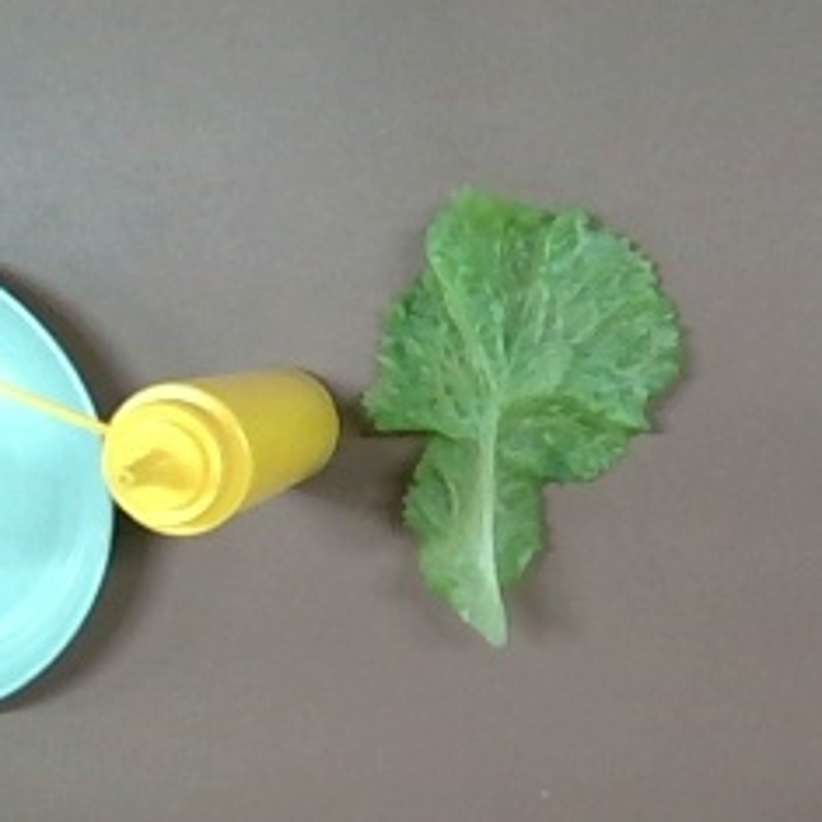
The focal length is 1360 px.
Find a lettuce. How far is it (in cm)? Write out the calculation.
Position in the image: (526, 355)
Edge pixels: (408, 522), (605, 229)
Apparent size = √((605 - 408)² + (522 - 229)²) = 353 px
Real size ≈ 13.9 cm
Depth = focal length · real size / apparent size = 1360 · 13.9 / 353 = 53.6 cm
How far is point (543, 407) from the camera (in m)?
0.538
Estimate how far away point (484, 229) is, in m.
0.527
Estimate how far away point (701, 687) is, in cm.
57.5
